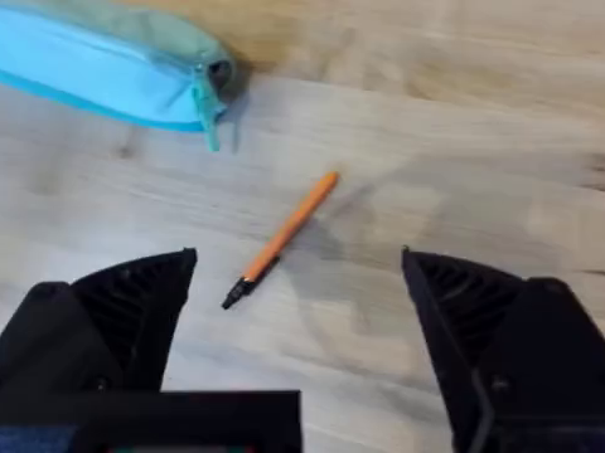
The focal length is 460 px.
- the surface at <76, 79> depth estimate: 0.340 metres
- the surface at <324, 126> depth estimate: 0.368 metres
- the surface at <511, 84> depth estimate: 0.344 metres
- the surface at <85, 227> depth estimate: 0.409 metres
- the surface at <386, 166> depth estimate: 0.362 metres
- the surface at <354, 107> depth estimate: 0.364 metres
